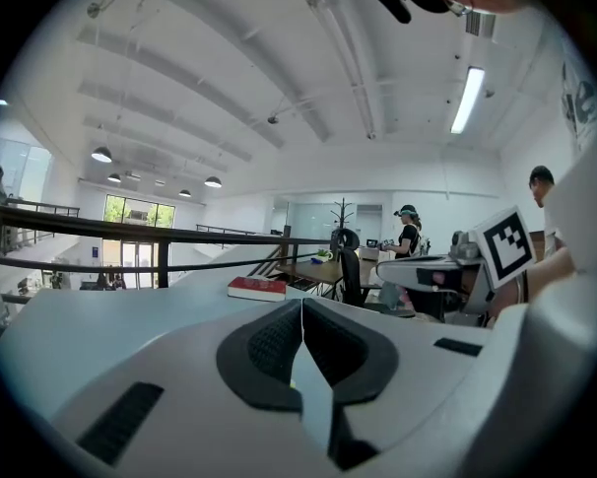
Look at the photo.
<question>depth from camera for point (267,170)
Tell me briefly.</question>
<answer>The camera is 4.42 m from point (267,170).</answer>
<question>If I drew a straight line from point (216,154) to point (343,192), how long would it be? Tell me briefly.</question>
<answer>Around 4.26 m.</answer>
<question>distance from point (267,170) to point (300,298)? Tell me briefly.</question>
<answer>I get 4.55 m.</answer>
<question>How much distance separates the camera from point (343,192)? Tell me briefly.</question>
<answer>Close to 3.43 m.</answer>
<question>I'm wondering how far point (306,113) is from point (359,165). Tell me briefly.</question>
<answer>1.67 m or so.</answer>
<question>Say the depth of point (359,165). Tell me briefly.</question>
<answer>Estimated at 3.16 m.</answer>
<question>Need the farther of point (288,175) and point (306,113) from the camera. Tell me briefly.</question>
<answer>Looks like point (288,175).</answer>
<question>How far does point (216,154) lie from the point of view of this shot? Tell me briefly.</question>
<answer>The depth is 4.16 m.</answer>
